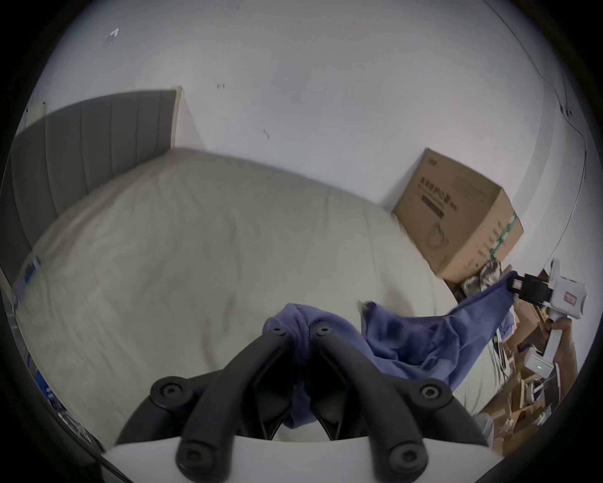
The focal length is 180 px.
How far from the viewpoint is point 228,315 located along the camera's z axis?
0.909 ft

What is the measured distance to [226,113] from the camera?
0.762m

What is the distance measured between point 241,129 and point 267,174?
345mm

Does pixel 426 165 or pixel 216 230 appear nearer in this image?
pixel 216 230

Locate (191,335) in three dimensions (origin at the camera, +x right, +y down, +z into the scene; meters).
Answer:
(-0.178, 0.149, 0.225)

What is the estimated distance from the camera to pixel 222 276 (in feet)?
1.086

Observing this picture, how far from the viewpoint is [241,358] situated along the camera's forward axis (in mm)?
65

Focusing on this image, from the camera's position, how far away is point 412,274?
1.903ft

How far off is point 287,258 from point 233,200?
0.284 metres

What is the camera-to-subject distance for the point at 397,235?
2.670 feet

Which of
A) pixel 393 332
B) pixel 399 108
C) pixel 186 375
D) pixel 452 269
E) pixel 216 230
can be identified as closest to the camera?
pixel 186 375

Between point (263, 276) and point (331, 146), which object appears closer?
point (263, 276)

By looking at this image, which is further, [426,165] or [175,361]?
[426,165]

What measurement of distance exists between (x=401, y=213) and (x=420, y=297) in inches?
27.15

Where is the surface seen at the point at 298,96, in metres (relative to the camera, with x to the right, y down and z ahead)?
(-0.018, -0.757, 0.720)

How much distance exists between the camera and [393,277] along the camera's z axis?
525 millimetres

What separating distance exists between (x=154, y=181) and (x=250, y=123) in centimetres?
60.0

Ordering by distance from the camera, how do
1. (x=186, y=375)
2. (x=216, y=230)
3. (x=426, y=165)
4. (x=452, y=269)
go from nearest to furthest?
(x=186, y=375) → (x=216, y=230) → (x=452, y=269) → (x=426, y=165)

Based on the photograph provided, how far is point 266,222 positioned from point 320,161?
63.0 centimetres

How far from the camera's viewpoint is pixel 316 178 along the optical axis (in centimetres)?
101.7

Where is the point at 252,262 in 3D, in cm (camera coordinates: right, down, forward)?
(-11.1, 4.6, 38.6)

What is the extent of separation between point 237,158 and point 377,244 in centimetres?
85.5

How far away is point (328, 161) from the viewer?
0.949 meters
